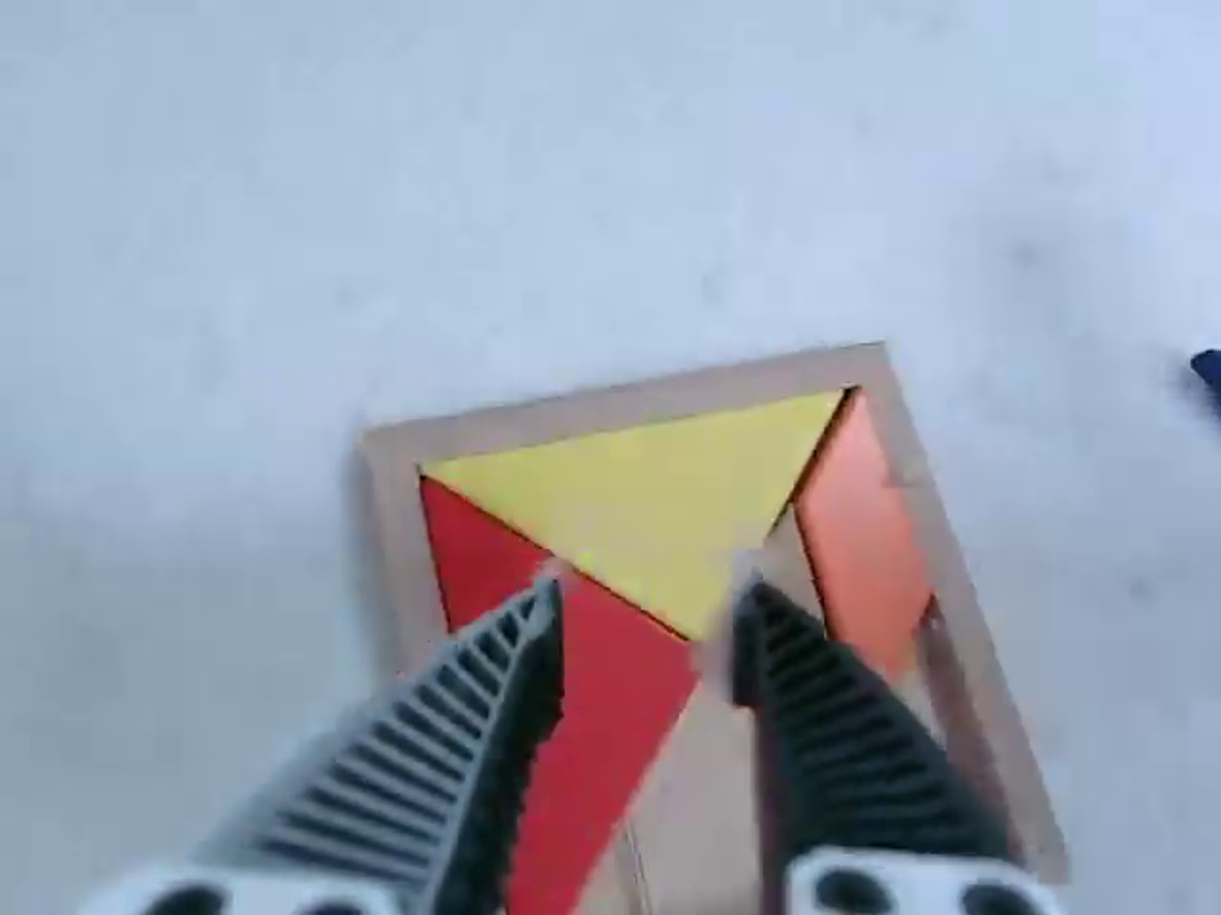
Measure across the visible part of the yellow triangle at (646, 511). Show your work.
Actual span ≈ 4.1 cm
Endpoints: (631, 426), (667, 623)
Apparent span = √((667 − 631)² + (623 − 426)²) = 200 px
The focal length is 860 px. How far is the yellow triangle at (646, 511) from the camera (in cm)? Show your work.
Distance from the camera = focal length × actual span / apparent span = 860 × 4.1 / 200 = 17.6 cm
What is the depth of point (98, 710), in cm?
16.0
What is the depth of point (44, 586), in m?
0.17
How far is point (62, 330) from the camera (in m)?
0.18
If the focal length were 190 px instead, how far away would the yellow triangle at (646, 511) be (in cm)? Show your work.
Distance from the camera = focal length × actual span / apparent span = 190 × 4.1 / 200 = 3.9 cm
